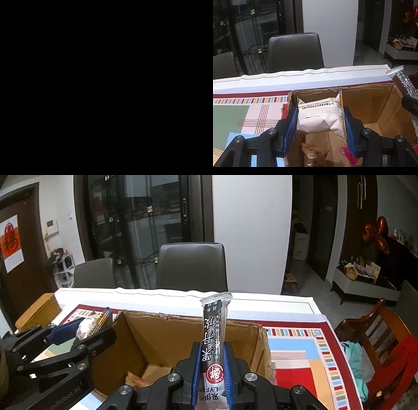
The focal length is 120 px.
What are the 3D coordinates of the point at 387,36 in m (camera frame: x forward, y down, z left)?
(1.940, -0.964, -1.479)

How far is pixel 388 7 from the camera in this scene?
1.638 m

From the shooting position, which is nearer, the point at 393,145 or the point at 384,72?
the point at 393,145

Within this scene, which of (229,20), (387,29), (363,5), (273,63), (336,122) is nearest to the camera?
(336,122)

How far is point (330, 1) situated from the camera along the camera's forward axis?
0.943m

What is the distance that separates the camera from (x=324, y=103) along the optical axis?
0.344 feet

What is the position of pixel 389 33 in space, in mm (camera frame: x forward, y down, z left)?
(1860, -993, -1498)

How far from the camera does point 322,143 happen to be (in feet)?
0.859

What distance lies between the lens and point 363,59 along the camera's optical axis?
2.180m

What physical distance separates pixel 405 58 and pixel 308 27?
1.970 m

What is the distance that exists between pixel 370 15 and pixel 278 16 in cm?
261.6

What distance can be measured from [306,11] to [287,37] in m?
0.476

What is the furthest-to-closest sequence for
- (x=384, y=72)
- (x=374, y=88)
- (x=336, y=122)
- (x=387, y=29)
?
(x=387, y=29)
(x=384, y=72)
(x=374, y=88)
(x=336, y=122)

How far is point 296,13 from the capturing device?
3.313ft

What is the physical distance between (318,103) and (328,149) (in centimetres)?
20.2

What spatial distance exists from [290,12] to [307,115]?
1.257 meters

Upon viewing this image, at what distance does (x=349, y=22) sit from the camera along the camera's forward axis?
1.093 m

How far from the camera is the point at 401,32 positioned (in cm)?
179.8

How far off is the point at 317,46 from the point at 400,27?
2.193 meters

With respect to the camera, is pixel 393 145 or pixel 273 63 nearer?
pixel 393 145

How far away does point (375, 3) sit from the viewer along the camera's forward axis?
81.65 inches

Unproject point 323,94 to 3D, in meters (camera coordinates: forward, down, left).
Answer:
(0.219, 0.021, -0.016)

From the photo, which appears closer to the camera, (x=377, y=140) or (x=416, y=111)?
(x=377, y=140)
